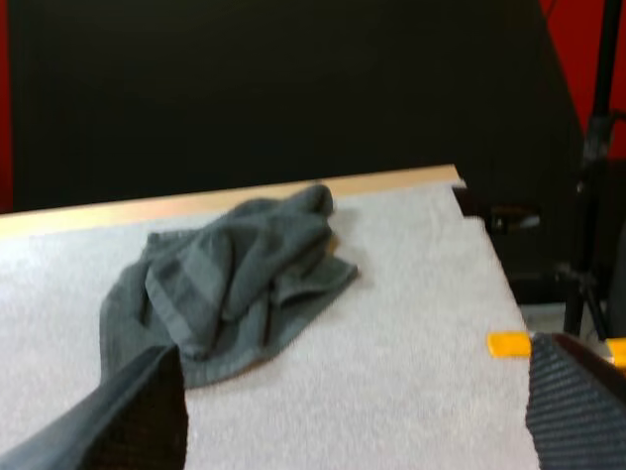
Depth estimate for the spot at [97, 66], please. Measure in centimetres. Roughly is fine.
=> Maybe 122 centimetres.
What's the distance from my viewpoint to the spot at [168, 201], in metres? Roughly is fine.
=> About 0.80 metres from the camera.
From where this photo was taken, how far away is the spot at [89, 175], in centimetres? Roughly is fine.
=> 130 centimetres from the camera.
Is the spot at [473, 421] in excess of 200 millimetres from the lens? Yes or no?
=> yes
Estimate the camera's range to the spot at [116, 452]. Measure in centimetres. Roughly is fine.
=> Roughly 8 centimetres from the viewpoint.
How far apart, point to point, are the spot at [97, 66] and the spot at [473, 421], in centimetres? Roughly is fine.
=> Close to 106 centimetres.
